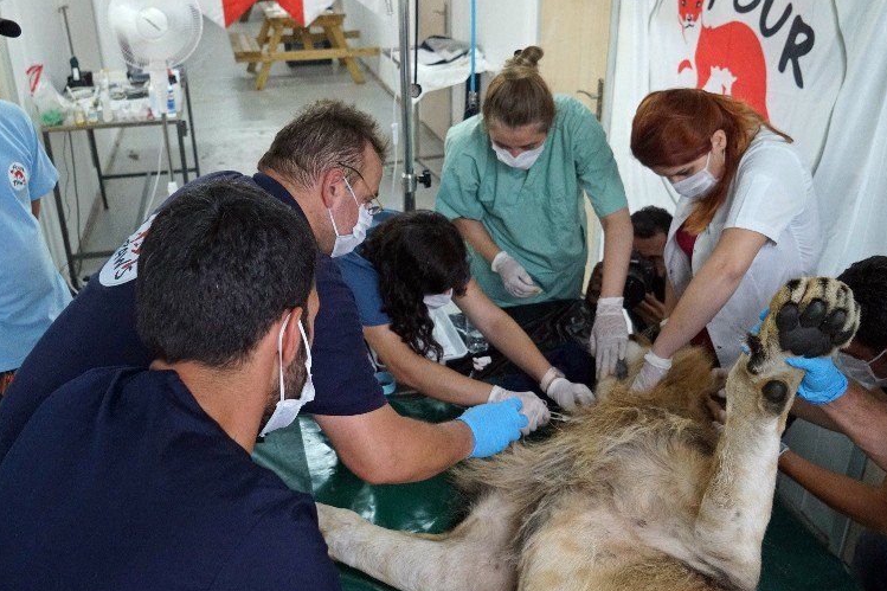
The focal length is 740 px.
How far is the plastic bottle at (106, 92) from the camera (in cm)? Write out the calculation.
Edges: (103, 69), (107, 122)
Real size: about 30.6 cm
Size in the image = sqrt((107 - 103)^2 + (122 - 69)^2) = 53 px
Depth = focal length * real size / size in the image = 740 * 30.6 / 53 = 427.2 cm
